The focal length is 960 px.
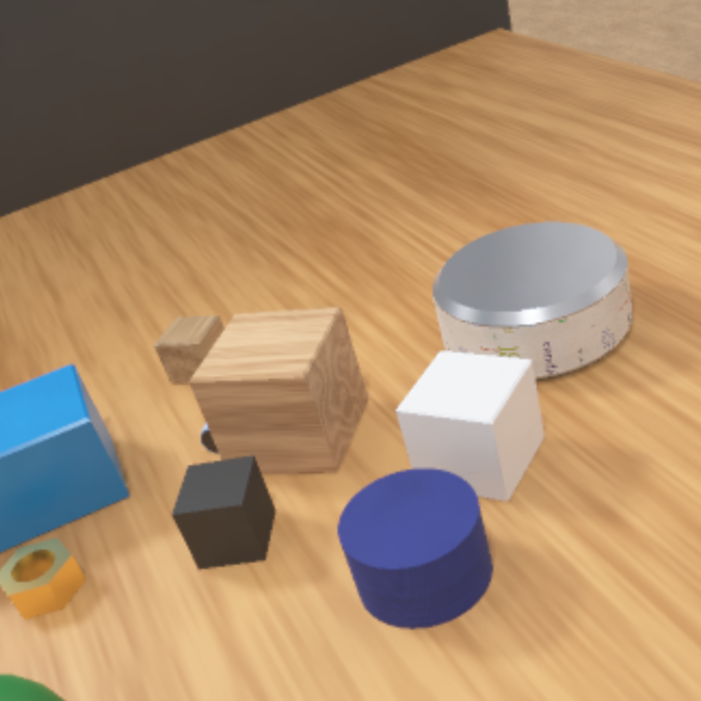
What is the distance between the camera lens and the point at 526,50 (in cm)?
77.5

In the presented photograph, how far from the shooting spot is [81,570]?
37.4cm

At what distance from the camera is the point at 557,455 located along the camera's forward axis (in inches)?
14.16

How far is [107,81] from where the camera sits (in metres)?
0.732

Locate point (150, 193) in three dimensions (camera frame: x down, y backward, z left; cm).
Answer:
(-11.0, -70.6, 14.1)

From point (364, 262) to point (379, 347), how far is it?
0.090 metres

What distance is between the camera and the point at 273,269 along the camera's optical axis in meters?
0.555

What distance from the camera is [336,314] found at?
1.287ft

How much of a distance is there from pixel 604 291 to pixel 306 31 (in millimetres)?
469

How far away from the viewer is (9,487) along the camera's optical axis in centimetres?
38.4

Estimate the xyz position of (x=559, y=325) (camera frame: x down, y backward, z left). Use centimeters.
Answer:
(-1.0, -38.4, -8.4)

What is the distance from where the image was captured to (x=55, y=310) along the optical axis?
579mm

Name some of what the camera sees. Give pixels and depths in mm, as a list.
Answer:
- cylinder (416, 548): 296 mm
- block (474, 420): 329 mm
